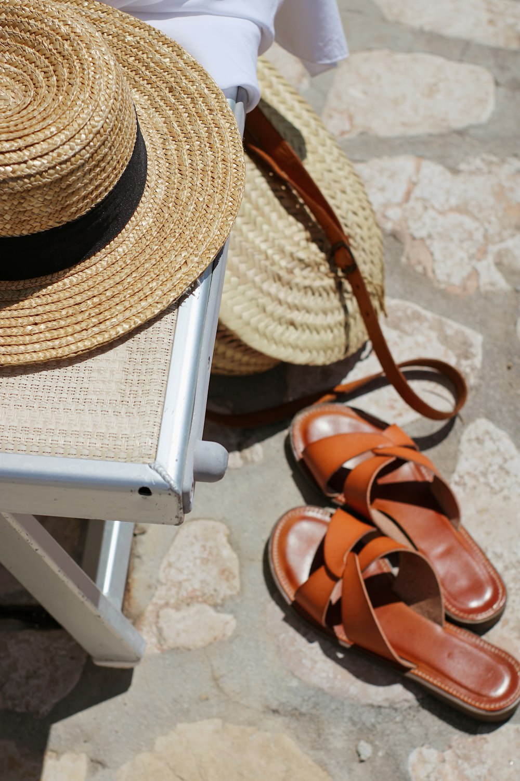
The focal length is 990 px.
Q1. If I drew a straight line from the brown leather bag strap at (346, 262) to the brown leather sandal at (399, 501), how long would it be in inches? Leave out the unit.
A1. 9.2

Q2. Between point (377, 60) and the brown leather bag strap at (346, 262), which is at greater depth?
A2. point (377, 60)

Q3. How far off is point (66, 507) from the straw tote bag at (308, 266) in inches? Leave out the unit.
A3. 15.3

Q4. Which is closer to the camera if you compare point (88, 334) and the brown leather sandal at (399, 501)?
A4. point (88, 334)

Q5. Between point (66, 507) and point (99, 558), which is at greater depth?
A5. point (99, 558)

